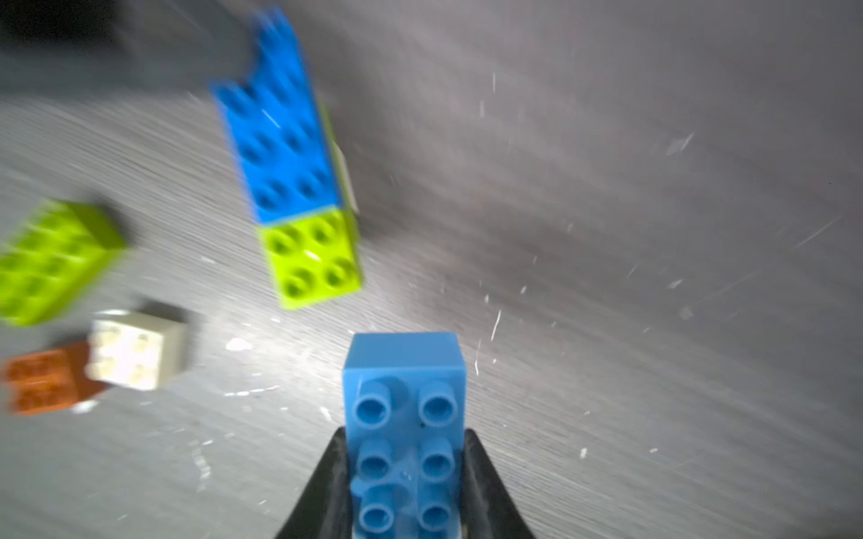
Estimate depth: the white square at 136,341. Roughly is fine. 6 inches
